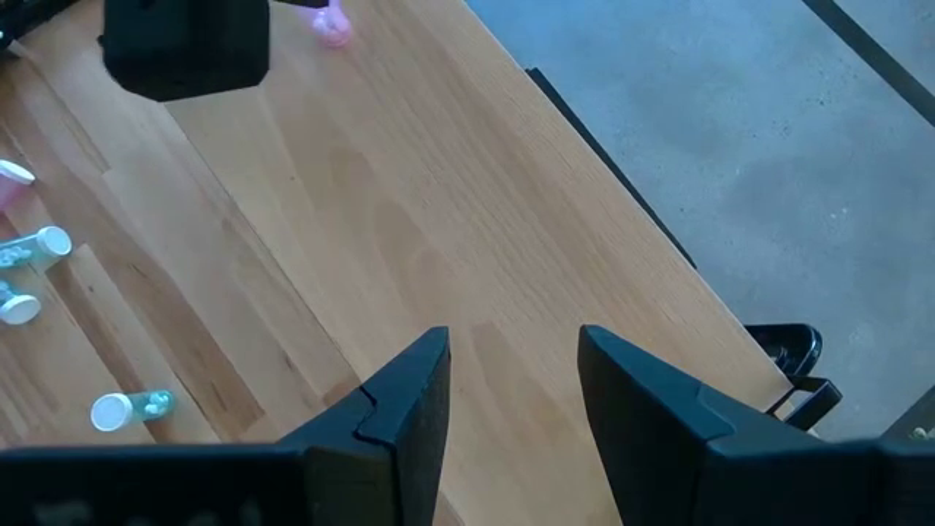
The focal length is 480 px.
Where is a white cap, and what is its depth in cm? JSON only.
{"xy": [111, 409], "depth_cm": 35.0}
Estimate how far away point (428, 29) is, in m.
0.304
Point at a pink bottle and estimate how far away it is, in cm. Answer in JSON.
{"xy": [18, 177], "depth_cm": 43.0}
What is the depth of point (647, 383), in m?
0.075
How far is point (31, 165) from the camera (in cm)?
44.3
